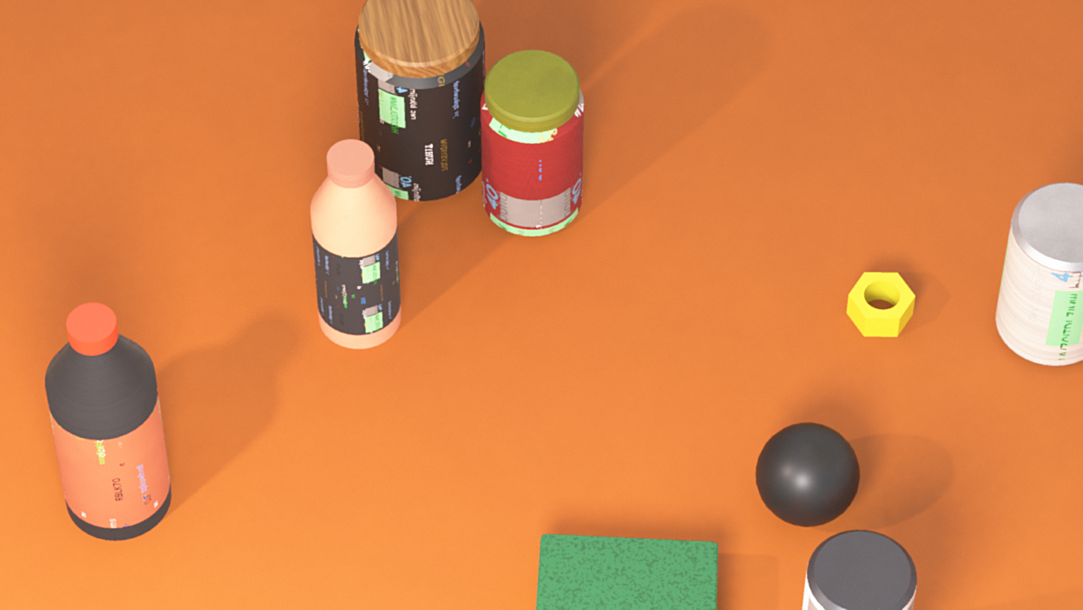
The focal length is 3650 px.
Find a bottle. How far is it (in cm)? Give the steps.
Position in the image: (107, 429)
Edges: (53, 429), (160, 413)
Size in pixels = √((160 - 53)² + (429 - 413)²) = 108 px
Real size ≈ 6.7 cm
Depth = focal length · real size / size in pixels = 3650 · 6.7 / 108 = 226.4 cm
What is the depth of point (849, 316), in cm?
245.4
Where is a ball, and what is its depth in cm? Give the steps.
Position in the image: (807, 474)
Edges: (756, 474), (859, 474)
Size in pixels = 859 - 756 = 103 px
Real size ≈ 6.6 cm
Depth = focal length · real size / size in pixels = 3650 · 6.6 / 103 = 233.9 cm
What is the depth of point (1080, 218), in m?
2.365
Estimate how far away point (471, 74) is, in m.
2.428
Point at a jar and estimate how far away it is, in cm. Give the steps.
Position in the image: (421, 94)
Edges: (357, 100), (480, 100)
Size in pixels = 480 - 357 = 123 px
Real size ≈ 8.3 cm
Depth = focal length · real size / size in pixels = 3650 · 8.3 / 123 = 246.3 cm
